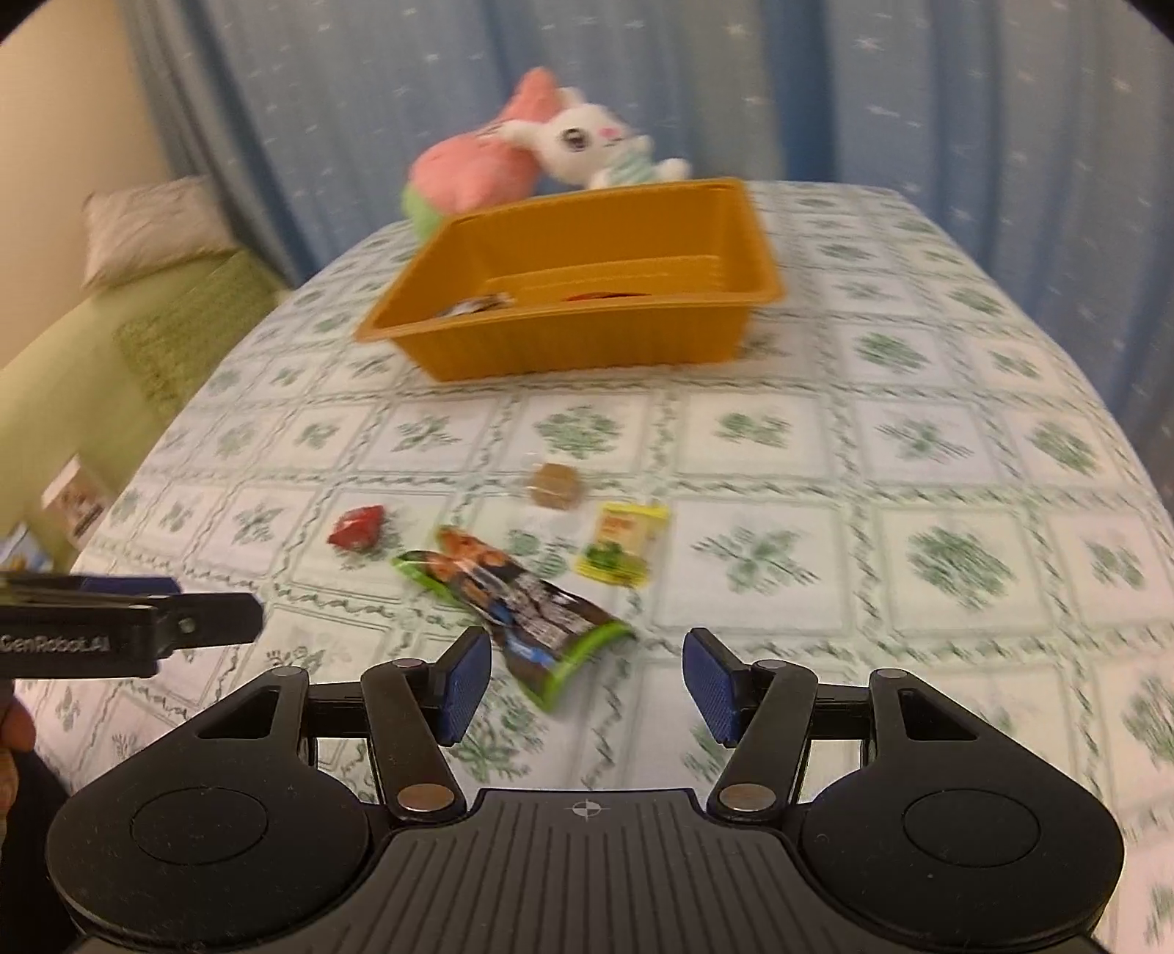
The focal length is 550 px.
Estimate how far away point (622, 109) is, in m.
0.693
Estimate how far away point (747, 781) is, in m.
0.060
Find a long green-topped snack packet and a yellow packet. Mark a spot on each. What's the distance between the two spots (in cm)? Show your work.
Long green-topped snack packet: at (548, 630), depth: about 20.6 cm
Yellow packet: at (617, 551), depth: about 23.8 cm
Gap in the image plane: about 4.0 cm
Depth gap = 23.8 - 20.6 = 3.2 cm
Distance = sqrt(gap in the image plane^2 + depth gap^2) = sqrt(4.0^2 + 3.2^2) = 5.1 cm
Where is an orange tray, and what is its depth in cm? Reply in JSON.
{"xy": [690, 246], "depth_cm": 43.2}
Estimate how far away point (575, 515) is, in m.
0.271
